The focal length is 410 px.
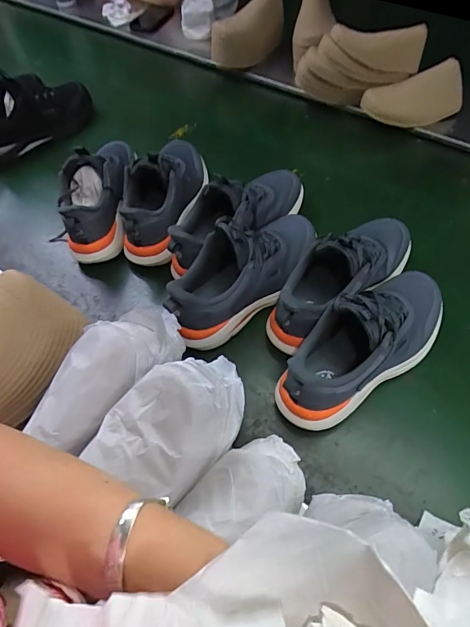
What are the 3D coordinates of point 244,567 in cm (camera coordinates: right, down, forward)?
(0.4, 9.5, 15.4)

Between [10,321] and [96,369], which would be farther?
[10,321]

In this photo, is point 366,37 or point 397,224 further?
point 366,37

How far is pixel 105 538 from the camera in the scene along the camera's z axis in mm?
227

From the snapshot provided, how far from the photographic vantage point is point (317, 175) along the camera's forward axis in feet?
2.658

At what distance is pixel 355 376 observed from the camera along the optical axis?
494mm

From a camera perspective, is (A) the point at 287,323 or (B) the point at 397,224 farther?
(B) the point at 397,224

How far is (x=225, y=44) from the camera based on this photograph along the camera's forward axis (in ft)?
2.945

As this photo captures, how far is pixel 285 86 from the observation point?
943 millimetres

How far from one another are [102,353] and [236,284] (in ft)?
0.693

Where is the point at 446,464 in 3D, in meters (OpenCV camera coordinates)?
(0.266, 0.190, 0.519)

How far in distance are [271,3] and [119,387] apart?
0.802m

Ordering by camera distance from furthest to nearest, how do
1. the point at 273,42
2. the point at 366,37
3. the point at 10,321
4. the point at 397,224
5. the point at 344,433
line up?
the point at 273,42
the point at 366,37
the point at 397,224
the point at 344,433
the point at 10,321

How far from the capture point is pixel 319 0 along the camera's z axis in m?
0.879

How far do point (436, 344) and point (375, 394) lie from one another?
125 mm

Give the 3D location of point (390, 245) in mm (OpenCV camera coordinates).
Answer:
(237, -104, 629)

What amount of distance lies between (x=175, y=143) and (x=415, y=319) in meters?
0.569

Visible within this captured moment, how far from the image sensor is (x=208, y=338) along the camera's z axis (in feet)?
1.999

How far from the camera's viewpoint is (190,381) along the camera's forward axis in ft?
1.388

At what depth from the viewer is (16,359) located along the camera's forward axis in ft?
1.582

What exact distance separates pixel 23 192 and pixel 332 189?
715 millimetres

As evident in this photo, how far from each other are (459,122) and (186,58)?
89.1 centimetres

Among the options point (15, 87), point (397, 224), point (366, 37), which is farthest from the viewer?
point (15, 87)
